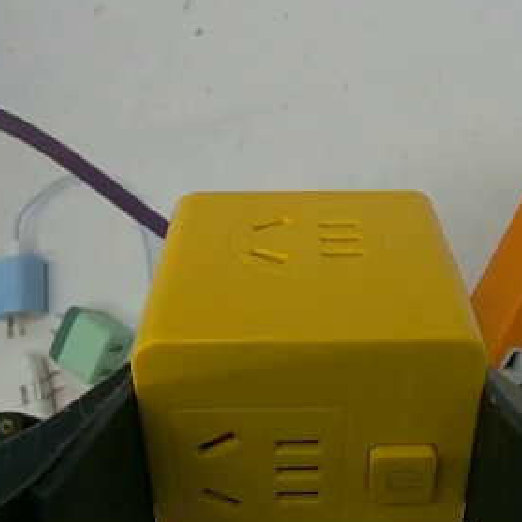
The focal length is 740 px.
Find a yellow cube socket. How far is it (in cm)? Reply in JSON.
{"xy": [304, 375], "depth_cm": 11.7}
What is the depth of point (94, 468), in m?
0.10
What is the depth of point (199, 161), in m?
0.50
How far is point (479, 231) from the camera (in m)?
0.41
